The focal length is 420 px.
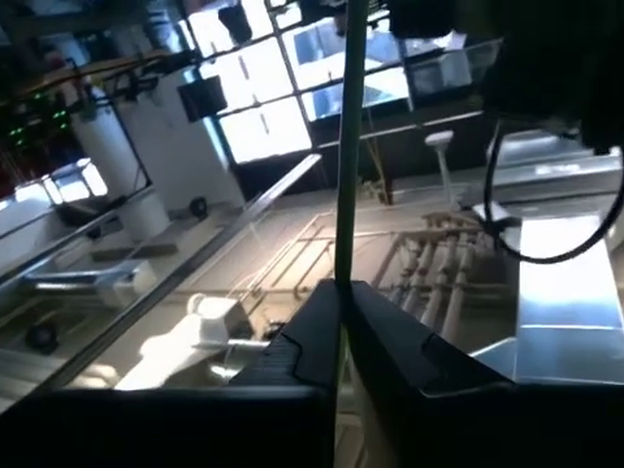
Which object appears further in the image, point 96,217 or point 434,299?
point 96,217

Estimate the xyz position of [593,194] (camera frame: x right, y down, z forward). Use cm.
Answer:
(205.2, -28.8, 306.8)

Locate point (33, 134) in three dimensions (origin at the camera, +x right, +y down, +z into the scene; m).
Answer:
(-1.992, -0.710, 2.980)

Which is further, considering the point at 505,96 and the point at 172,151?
the point at 172,151

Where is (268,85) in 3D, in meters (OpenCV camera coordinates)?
(-0.469, -1.604, 4.543)

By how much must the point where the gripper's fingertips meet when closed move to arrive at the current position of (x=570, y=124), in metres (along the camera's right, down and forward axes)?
(0.141, -0.082, 0.136)

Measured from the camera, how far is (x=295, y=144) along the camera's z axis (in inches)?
192.63

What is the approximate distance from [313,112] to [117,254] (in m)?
2.852

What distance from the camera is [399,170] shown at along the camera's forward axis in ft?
16.020

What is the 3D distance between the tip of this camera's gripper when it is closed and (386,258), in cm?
347.7

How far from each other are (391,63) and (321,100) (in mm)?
819

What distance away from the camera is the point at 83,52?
9.852ft

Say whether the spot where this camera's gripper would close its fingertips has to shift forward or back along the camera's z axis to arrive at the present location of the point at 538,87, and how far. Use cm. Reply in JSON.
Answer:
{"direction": "forward", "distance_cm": 12.3}

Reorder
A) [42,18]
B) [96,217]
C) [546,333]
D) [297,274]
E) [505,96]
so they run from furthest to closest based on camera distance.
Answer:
[96,217] > [297,274] > [42,18] > [546,333] > [505,96]

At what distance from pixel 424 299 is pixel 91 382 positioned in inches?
88.37

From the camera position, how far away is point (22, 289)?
176.60 inches

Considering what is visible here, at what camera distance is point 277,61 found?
172.63 inches

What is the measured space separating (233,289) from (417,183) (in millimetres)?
2260

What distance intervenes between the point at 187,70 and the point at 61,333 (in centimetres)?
268.1

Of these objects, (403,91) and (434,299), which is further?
(403,91)

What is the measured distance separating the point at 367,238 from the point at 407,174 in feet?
4.433

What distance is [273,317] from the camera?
3428 mm

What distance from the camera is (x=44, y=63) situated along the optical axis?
2686mm

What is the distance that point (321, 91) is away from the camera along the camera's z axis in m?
4.520

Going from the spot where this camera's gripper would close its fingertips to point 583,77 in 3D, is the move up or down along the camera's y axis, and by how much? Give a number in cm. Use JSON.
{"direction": "up", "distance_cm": 10.2}

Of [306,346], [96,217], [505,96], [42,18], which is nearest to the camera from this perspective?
[306,346]

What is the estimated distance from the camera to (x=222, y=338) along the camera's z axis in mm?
2677
